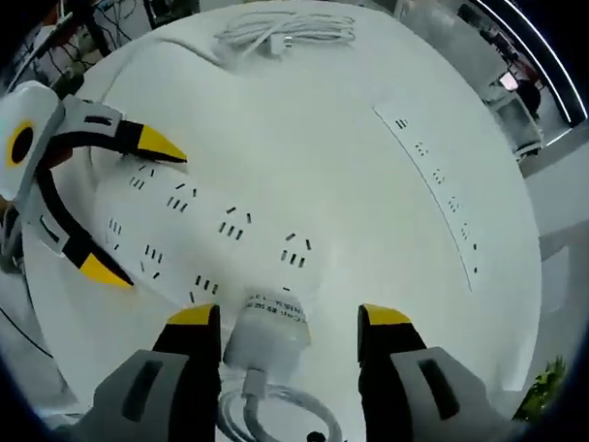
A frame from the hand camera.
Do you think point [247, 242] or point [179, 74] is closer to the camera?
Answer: point [247, 242]
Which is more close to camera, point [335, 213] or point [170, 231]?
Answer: point [170, 231]
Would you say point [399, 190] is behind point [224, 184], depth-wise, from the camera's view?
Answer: Yes
